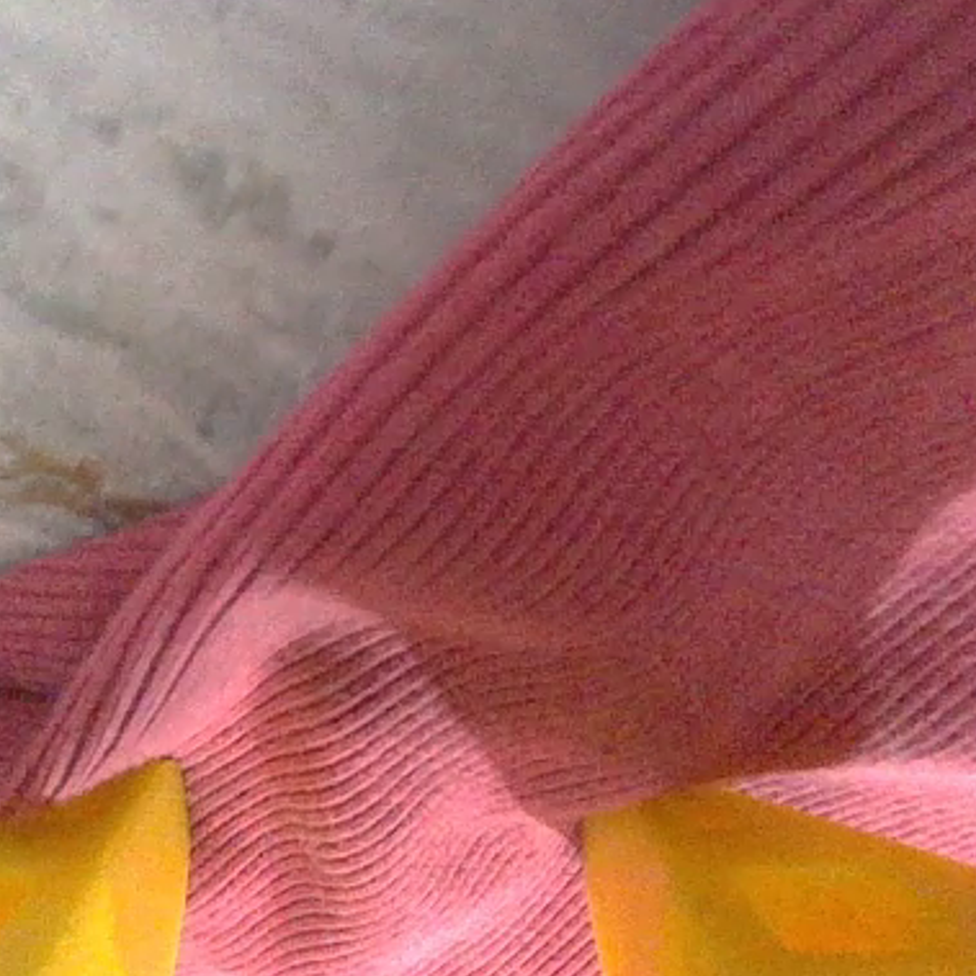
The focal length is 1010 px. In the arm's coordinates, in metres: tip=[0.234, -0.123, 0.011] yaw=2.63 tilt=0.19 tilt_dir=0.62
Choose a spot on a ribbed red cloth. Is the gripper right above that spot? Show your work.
Ribbed red cloth: pixel (763, 459)
Spot straight below the gripper: (387, 816)
Error right in the image ≈ 0.026 m
Error up in the image ≈ 0.042 m
Image right, in the arm's axes = (cos(yaw), sin(yaw)) = (cos(2.63), sin(2.63)) = (-0.872, 0.490)
Image up, in the arm's axes = (-sin(yaw), cos(yaw)) = (-0.490, -0.872)
Move = error right · image right + error up · image up = 0.026 · (-0.872, 0.490) + 0.042 · (-0.490, -0.872) = (-0.043, -0.024) m
Target = tip + move = (0.234, -0.123) + (-0.043, -0.024) = (0.191, -0.147) m
Length of the move = √((-0.043)² + (-0.024)²) = 0.049 m
Lined up (within 0.02 m)? 0.049 ≥ 0.02, so no
